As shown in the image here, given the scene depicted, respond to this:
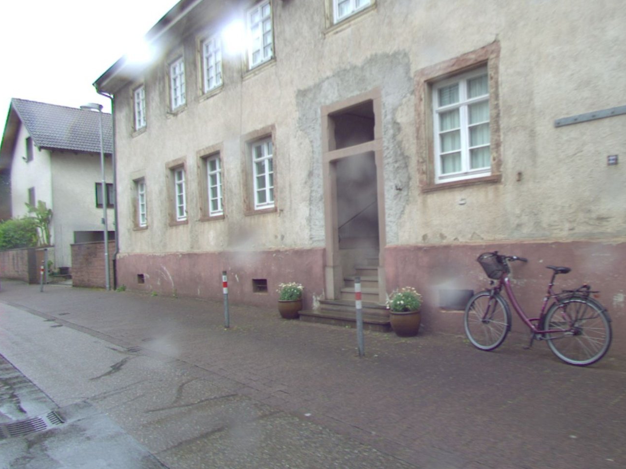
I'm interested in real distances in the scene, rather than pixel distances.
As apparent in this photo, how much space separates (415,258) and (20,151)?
29.9 m

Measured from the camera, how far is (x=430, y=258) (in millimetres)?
6727

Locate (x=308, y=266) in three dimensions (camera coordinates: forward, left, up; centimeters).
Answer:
(896, 6, -56)

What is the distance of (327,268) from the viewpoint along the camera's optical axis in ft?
28.3

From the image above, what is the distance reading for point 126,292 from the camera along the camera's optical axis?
1665 centimetres

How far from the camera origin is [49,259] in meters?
25.9

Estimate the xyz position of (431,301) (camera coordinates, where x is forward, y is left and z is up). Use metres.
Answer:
(6.74, -1.67, -0.92)

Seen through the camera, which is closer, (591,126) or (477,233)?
(591,126)

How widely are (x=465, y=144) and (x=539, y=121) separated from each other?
1160 mm

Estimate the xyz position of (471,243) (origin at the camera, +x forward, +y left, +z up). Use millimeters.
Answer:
(6221, -2071, -113)

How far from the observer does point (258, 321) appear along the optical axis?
29.6 ft

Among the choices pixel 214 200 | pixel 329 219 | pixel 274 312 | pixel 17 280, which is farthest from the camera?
pixel 17 280

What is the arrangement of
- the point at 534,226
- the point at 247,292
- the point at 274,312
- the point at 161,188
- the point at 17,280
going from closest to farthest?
the point at 534,226 → the point at 274,312 → the point at 247,292 → the point at 161,188 → the point at 17,280

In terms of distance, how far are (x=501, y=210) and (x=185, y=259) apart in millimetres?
9104

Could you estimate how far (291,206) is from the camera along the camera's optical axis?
9433 mm

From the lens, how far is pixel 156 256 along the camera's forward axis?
1469 centimetres

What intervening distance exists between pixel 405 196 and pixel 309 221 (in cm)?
235

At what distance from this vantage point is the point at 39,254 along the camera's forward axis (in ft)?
80.5

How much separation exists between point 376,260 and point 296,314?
177 centimetres

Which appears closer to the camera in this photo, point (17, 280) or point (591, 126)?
point (591, 126)

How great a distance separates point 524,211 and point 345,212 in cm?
410

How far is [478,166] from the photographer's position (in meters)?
6.56

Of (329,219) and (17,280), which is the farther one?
(17,280)
